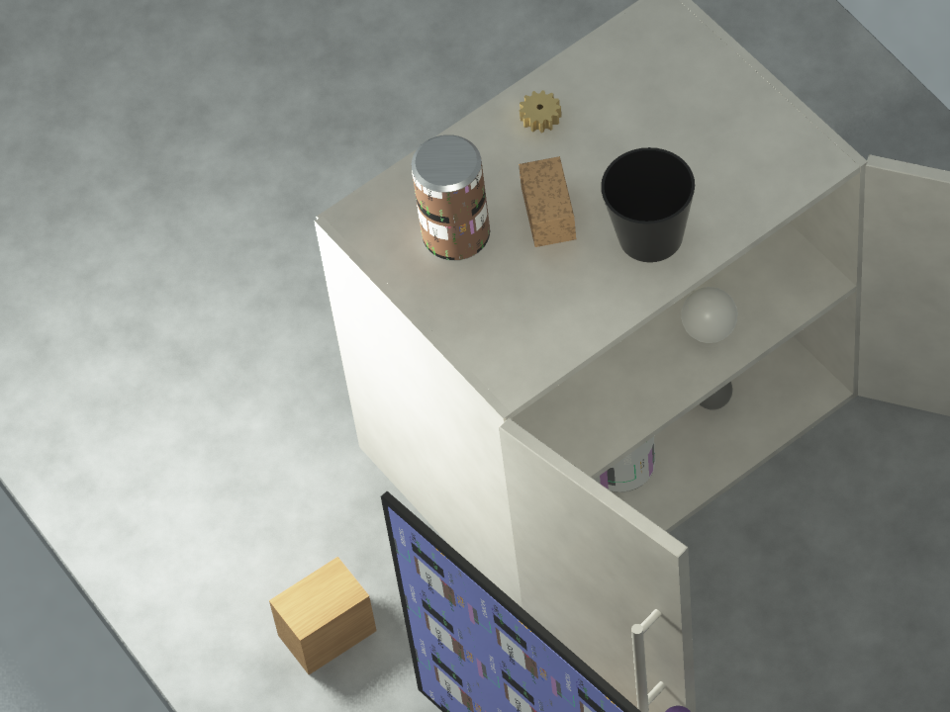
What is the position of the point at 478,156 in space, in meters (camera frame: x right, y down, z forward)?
(0.003, -0.187, 3.221)

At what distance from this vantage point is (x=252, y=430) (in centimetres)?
371.9

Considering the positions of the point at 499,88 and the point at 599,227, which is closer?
the point at 599,227

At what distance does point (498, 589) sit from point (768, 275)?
2.155ft

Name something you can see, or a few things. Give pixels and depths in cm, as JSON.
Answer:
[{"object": "box", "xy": [547, 202], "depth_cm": 328.5}, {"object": "cup", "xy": [648, 202], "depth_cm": 330.8}]

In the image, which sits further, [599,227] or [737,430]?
[737,430]

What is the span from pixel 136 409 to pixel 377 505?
0.30 metres

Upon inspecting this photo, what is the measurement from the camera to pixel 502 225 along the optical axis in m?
3.32

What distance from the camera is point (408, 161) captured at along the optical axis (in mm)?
3374

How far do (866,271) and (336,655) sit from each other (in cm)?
67.3

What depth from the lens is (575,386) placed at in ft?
11.36

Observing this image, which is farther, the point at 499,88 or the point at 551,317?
the point at 499,88

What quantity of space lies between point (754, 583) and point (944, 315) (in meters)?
0.34

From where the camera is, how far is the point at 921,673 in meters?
3.50

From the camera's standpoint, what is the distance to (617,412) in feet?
11.29

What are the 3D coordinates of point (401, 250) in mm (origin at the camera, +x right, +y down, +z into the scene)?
(-71, -102, 3316)

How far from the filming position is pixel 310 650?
351.5 centimetres

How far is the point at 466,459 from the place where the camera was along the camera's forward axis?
11.099 ft
